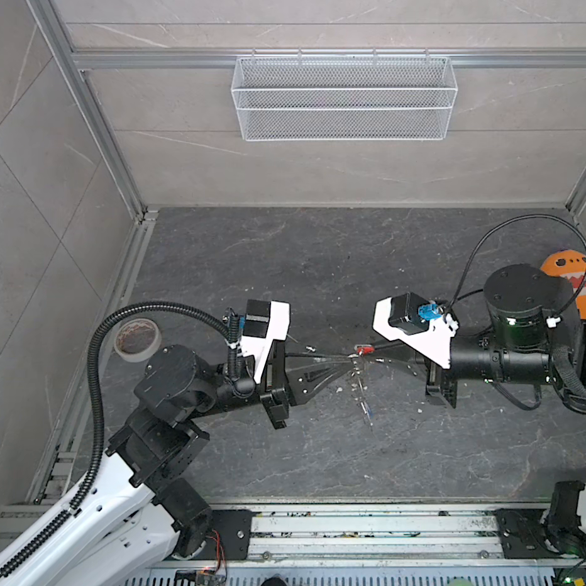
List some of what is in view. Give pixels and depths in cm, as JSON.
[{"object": "aluminium mounting rail", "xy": [364, 551], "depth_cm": 73.9}]
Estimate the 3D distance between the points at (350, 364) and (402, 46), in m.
0.675
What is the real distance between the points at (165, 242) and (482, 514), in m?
0.911
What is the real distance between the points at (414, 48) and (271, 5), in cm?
29.0
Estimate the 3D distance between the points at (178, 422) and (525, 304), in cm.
37.2
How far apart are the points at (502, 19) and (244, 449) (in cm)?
94.9
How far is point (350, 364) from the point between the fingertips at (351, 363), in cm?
0.4
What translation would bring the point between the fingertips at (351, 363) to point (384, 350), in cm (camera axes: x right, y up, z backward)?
3.5, 2.5, 4.0
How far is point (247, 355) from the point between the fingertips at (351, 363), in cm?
12.3
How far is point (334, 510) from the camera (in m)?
0.780
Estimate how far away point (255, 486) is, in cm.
80.4
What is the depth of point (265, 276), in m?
1.090
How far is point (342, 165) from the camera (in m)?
1.164
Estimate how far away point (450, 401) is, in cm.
47.8
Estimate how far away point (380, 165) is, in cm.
115.7
